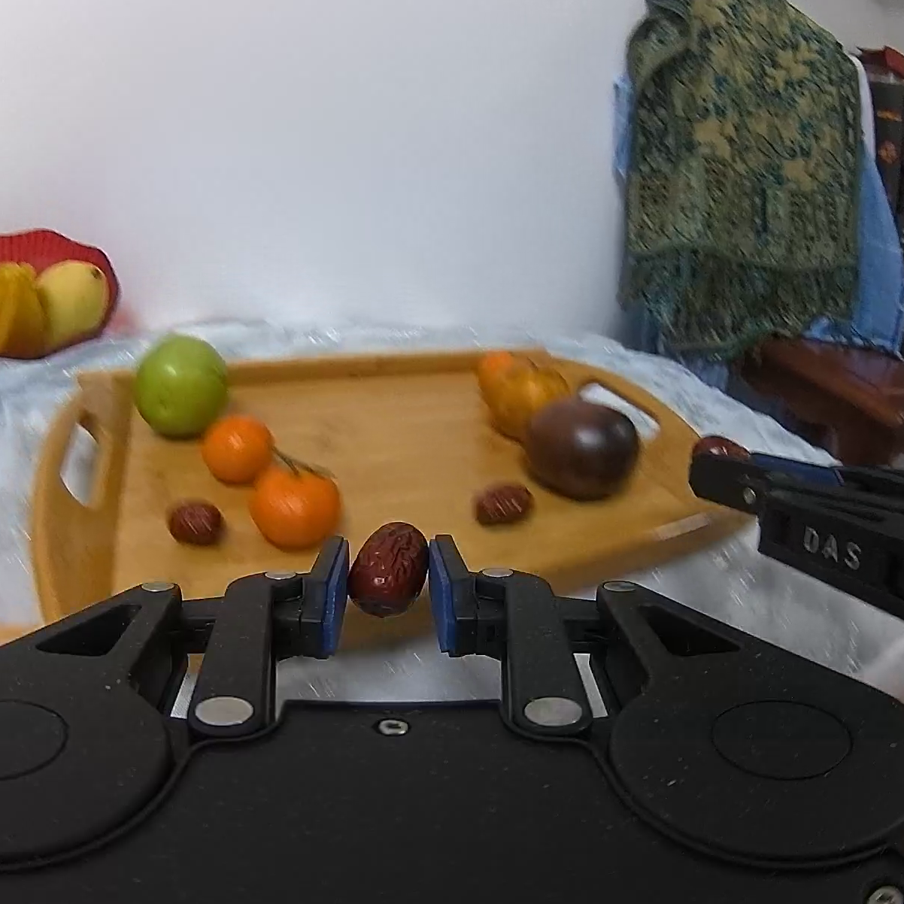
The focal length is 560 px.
- Which side edge of the image is the tangerines located at (294, 505) not nearer to than the dark round fruit located at (581, 447), left or right?
(a) left (b) right
- (b) right
- Would light from a torch held at the tangerines located at (294, 505) have to travel left or right across the picture to reach the dark round fruit located at (581, 447)?
(a) right (b) left
- (a) right
